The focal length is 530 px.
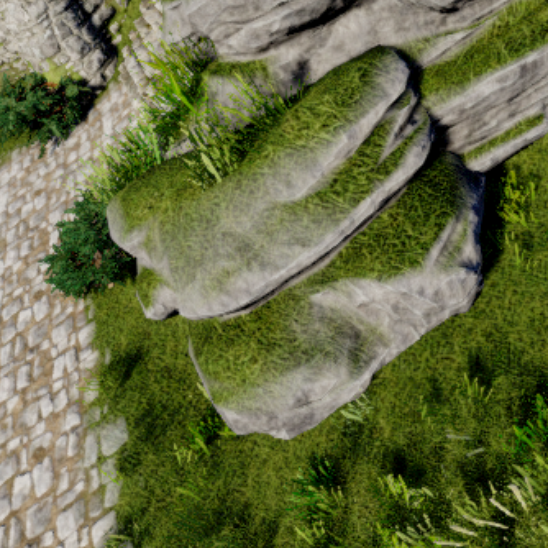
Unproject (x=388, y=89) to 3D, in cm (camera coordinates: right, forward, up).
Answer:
(110, 477, 179)

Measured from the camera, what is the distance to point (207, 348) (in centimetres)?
546

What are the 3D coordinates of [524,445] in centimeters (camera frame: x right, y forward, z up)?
(227, 479, -151)

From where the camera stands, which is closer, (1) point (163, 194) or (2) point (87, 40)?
(1) point (163, 194)

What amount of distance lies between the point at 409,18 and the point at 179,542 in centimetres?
588

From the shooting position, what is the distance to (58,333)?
864 centimetres

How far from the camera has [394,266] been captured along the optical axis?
4.61m

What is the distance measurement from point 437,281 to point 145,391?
172 inches

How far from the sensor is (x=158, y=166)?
607 cm

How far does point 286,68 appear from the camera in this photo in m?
5.42

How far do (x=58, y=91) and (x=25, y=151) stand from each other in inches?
62.0

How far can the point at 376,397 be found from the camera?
6.00m

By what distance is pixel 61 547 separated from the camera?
267 inches

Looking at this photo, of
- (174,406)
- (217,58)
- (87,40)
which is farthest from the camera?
(87,40)

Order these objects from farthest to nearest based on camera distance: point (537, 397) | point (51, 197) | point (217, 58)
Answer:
point (51, 197)
point (217, 58)
point (537, 397)

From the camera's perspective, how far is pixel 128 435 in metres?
7.06

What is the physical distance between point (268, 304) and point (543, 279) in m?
3.06

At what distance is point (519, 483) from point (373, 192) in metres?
2.96

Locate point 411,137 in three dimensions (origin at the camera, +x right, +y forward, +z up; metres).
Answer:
(1.32, 4.79, 1.33)

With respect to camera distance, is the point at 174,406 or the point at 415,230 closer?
the point at 415,230

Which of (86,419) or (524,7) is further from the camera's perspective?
(86,419)

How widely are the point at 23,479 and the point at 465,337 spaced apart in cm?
590

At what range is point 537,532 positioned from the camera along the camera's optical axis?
15.3 feet
